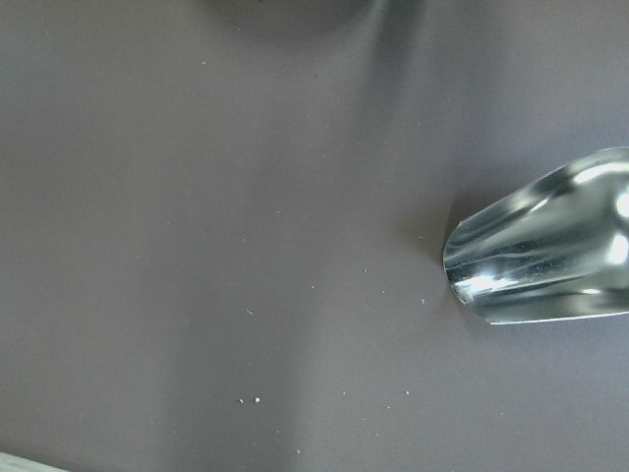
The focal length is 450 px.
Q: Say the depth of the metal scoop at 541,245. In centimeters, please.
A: 28.4 cm
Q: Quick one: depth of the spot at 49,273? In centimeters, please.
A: 32.0 cm
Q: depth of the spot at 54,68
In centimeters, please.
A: 32.2 cm
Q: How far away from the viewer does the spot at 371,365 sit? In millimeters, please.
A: 310 mm
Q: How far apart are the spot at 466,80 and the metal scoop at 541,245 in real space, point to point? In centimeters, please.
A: 12.1 cm
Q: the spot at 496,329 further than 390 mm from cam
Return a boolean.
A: false
